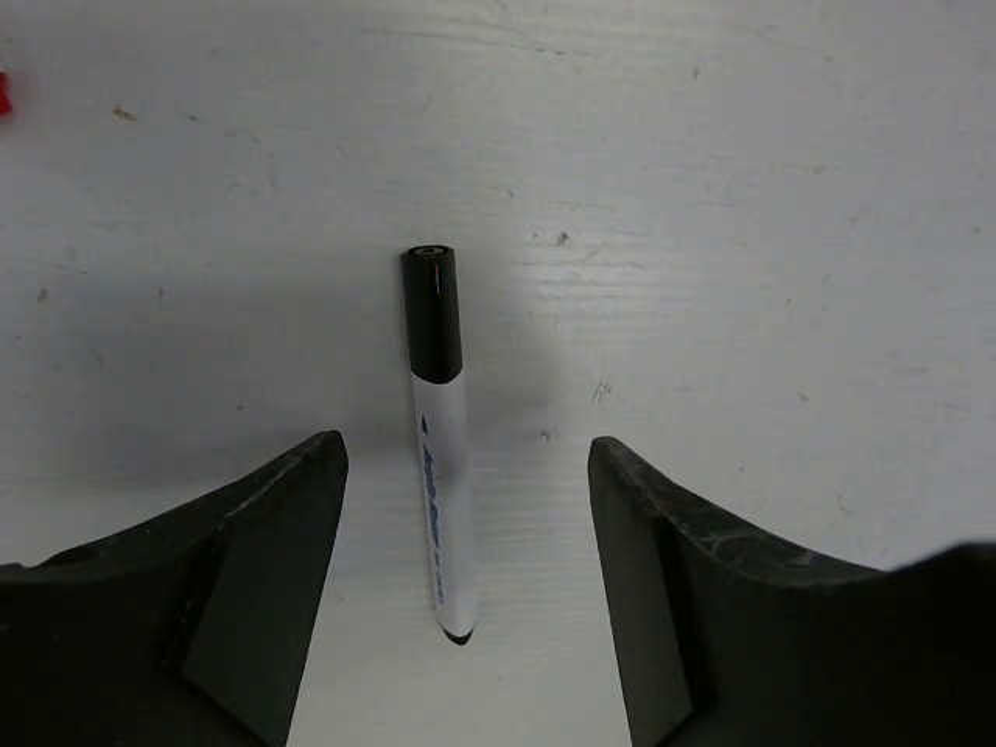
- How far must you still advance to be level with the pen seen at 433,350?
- ~15 mm
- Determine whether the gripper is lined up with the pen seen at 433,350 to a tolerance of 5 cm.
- Yes
